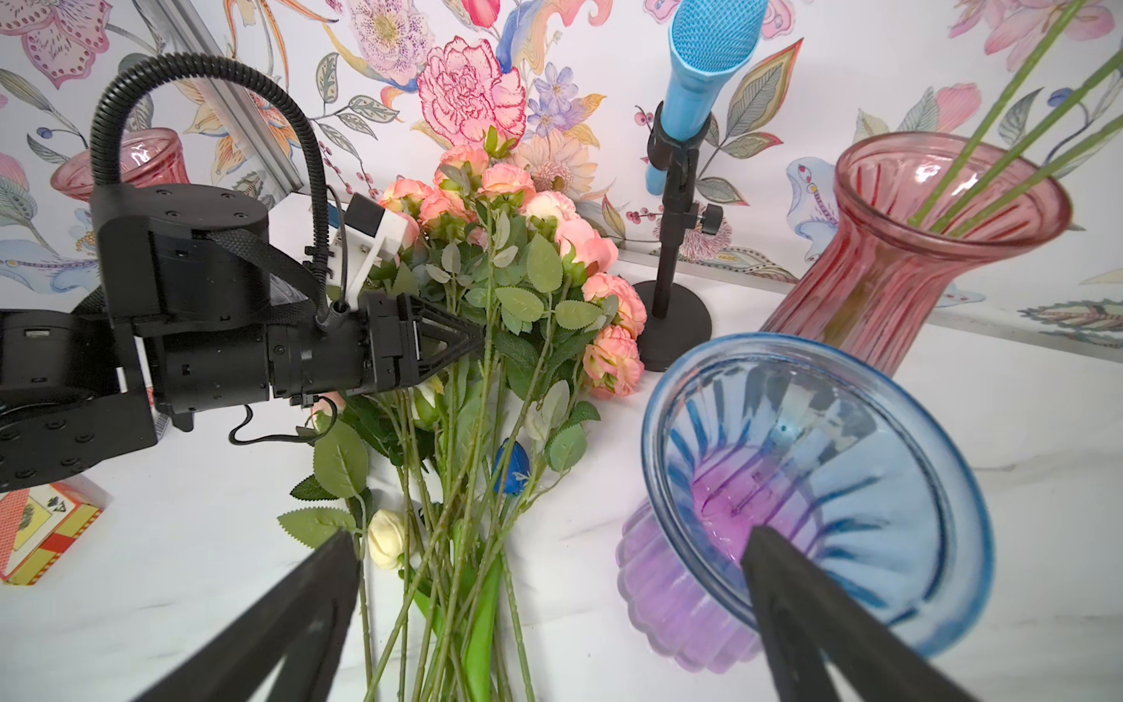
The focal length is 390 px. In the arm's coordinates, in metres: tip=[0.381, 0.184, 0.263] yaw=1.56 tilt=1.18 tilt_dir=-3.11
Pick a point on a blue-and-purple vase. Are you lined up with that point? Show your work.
Blue-and-purple vase: at (899, 461)
Spot straight below the gripper: (586, 653)
Gap right in the image ≈ 0.118 m
Gap up in the image ≈ 0.035 m
Image right, in the arm's axes = (cos(yaw), sin(yaw)) = (cos(1.56), sin(1.56)) = (0.011, 1.000)
Image up, in the arm's axes = (-sin(yaw), cos(yaw)) = (-1.000, 0.011)
Move = gap right * image right + gap up * image up = 0.118 * (0.011, 1.000) + 0.035 * (-1.000, 0.011) = (-0.034, 0.118) m
Goal = tip + move = (0.381, 0.184) + (-0.034, 0.118) = (0.347, 0.302) m
Length of the move = sqrt((-0.034)^2 + 0.118^2) = 0.123 m
Lined up (within 0.02 m)? 0.123 >= 0.02, so no
